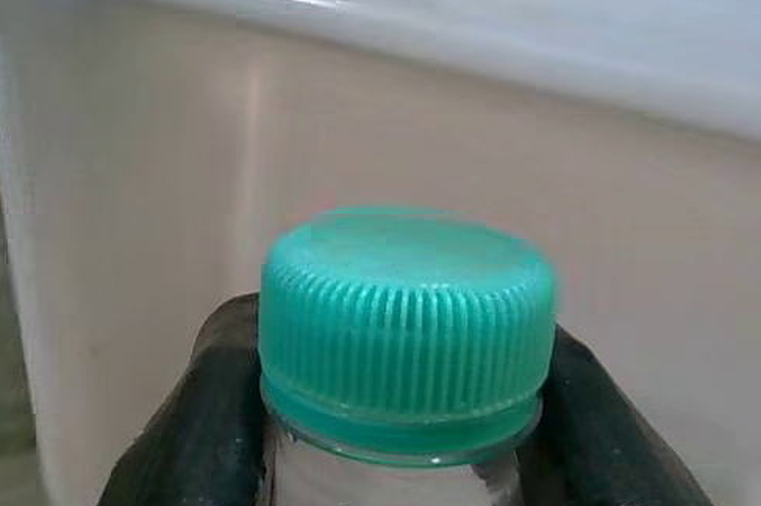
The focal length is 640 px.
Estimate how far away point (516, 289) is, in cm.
6.1
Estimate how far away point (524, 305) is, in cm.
6.1
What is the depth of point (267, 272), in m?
0.066
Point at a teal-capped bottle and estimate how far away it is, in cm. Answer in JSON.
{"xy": [407, 320], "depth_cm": 5.8}
